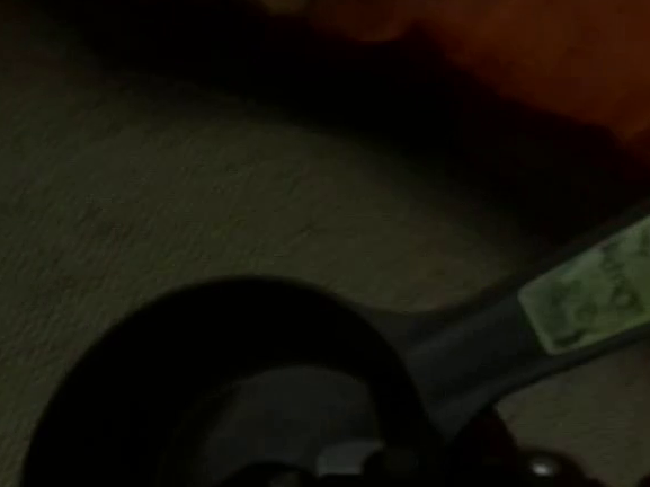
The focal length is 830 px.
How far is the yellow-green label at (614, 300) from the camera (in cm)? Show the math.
Real span ≈ 1.5 cm
Opposite edges: (589, 249), (629, 328)
Apparent span = sqrt((629 - 589)^2 + (328 - 249)^2) = 89 px
Depth = focal length * real span / apparent span = 830 * 1.5 / 89 = 14.0 cm
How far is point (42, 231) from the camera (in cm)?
23.6
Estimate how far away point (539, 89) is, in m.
0.297
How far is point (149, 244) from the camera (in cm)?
24.3
